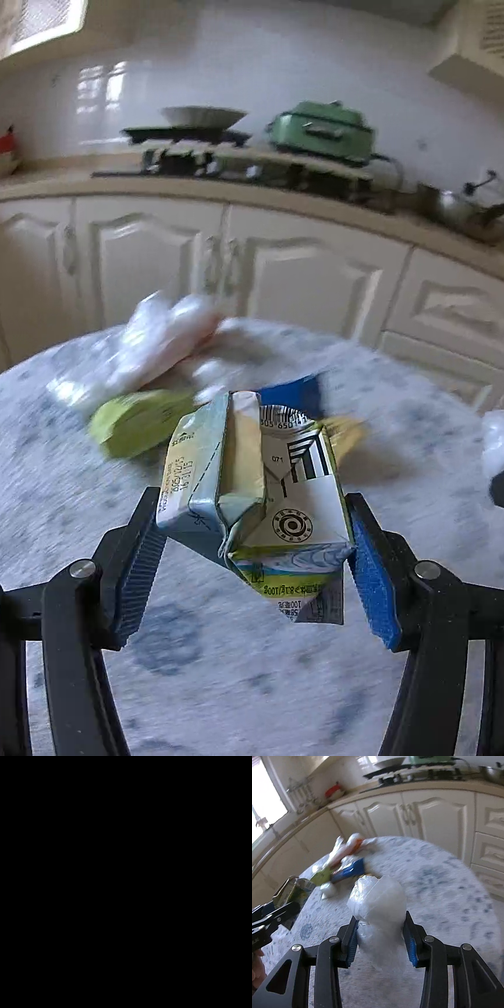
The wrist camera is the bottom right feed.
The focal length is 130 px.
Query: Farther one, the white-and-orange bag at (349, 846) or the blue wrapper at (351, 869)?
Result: the white-and-orange bag
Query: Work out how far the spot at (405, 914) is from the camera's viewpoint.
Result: around 109 millimetres
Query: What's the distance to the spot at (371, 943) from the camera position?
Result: around 97 millimetres
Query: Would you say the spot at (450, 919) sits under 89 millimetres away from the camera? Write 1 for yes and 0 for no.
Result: 0
